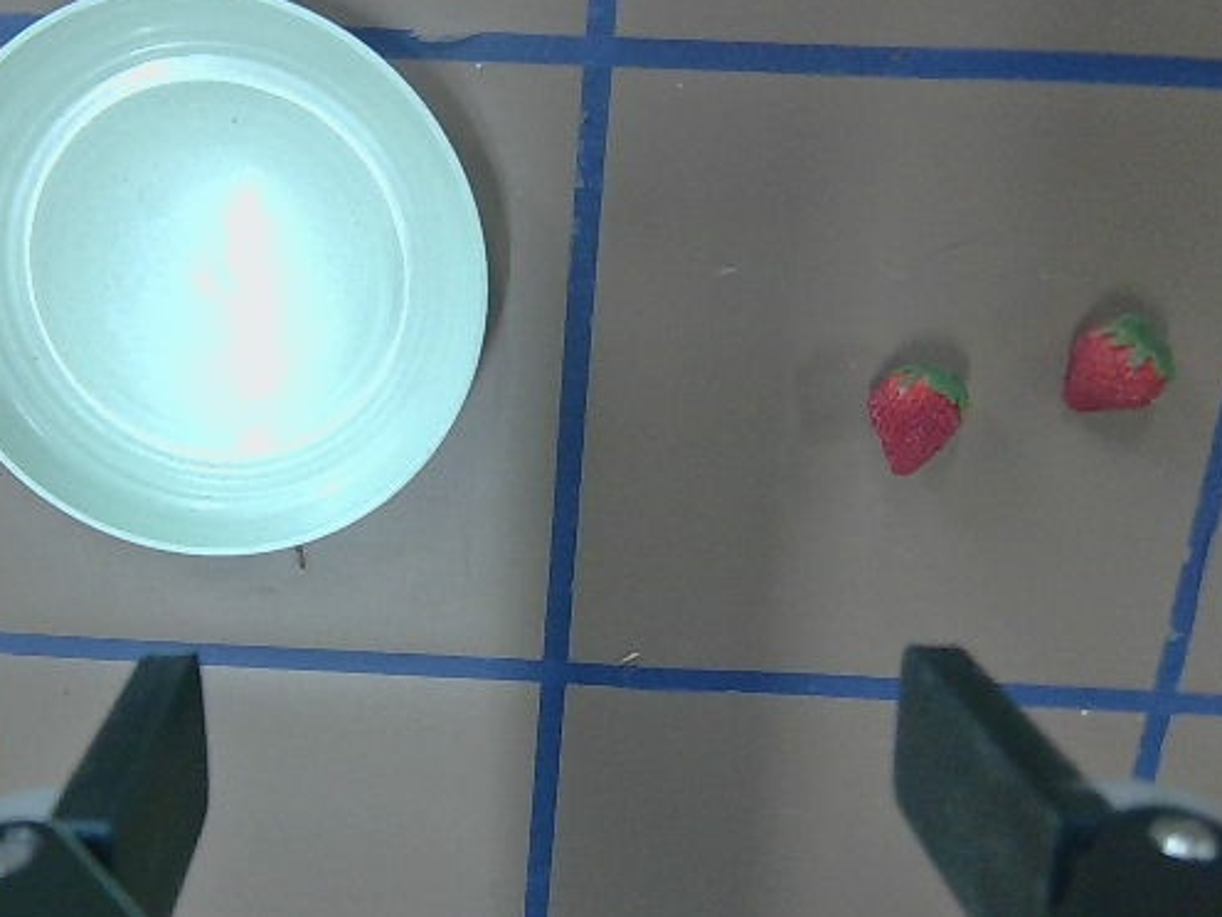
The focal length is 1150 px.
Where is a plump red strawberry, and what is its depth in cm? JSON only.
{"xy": [920, 400], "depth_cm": 39.4}
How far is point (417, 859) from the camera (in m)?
0.488
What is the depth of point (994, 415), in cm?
42.2
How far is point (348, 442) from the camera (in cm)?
42.2
